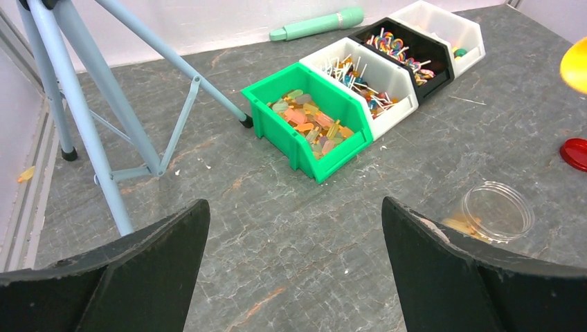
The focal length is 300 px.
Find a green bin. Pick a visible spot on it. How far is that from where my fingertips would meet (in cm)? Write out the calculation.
Where the fingertips would meet: at (294, 204), depth ≈ 14.9 cm
Green bin: at (339, 105), depth ≈ 47.3 cm
Forward = object depth − fingertip depth = 47.3 − 14.9 = 32.4 cm
Right of the fingertips ≈ 6.7 cm
Down from the fingertips ≈ -11.6 cm
Distance = √(forward² + right² + down²) = √(32.4² + 6.7² + (-11.6)²) = 35.1 cm
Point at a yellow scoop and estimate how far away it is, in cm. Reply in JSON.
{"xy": [573, 63], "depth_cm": 25.7}
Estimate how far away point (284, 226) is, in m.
0.408
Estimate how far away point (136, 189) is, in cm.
44.2
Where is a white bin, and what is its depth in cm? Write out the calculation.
Position in the image: (385, 76)
Edge pixels: (331, 43), (403, 118)
Apparent size = √((403 − 331)² + (118 − 43)²) = 104 px
Actual size ≈ 18.7 cm
Depth = focal length × actual size / apparent size = 300 × 18.7 / 104 = 53.9 cm
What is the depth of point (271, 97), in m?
0.500
